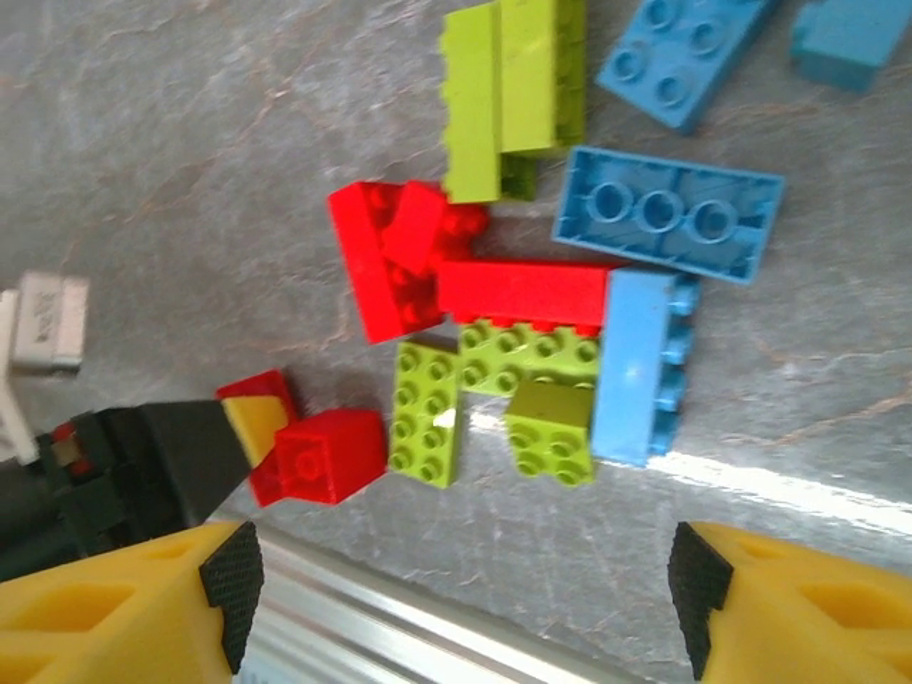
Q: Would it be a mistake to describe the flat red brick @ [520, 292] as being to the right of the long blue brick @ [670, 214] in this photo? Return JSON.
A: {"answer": "yes"}
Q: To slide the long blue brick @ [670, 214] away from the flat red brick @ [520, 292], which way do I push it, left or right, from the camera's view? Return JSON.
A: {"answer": "right"}
